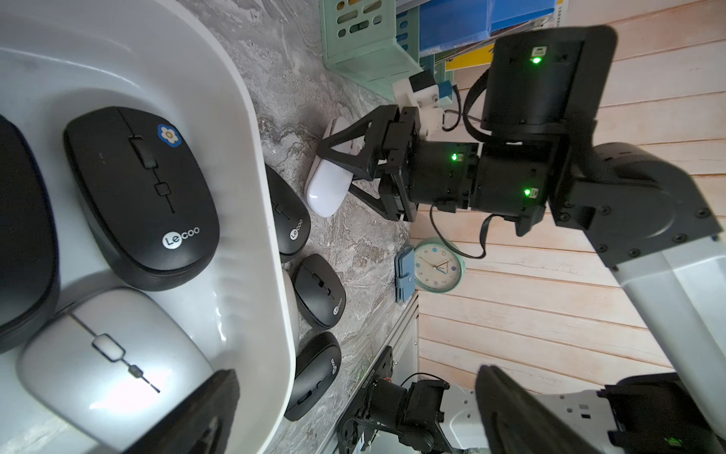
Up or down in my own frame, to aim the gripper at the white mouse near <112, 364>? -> down
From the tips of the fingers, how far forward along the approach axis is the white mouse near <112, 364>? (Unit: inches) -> 1.0in
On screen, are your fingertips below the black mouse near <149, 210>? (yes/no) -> yes
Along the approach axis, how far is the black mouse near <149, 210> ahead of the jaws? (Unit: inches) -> 2.6in
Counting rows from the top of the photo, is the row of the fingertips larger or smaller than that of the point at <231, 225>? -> larger
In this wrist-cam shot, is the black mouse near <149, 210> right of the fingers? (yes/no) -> no
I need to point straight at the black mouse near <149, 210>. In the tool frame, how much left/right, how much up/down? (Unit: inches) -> left by 4.4in, up by 1.4in
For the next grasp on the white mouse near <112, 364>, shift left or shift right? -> left
